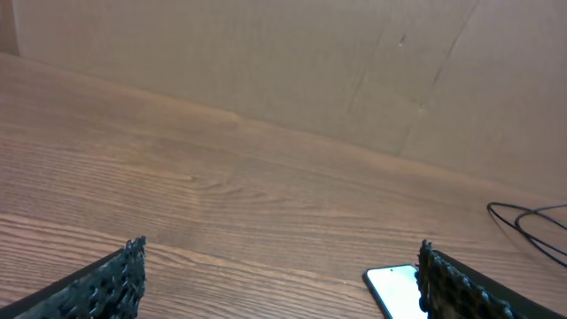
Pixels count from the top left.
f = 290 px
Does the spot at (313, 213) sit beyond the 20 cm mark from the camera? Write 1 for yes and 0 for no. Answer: 1
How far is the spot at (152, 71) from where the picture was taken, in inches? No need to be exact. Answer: 23 in.
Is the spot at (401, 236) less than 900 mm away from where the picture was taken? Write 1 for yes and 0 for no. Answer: 1
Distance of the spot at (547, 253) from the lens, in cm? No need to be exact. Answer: Looks like 47 cm.
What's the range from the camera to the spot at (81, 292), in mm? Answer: 67 mm, roughly.
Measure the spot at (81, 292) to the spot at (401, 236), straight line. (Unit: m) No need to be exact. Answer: roughly 0.41 m
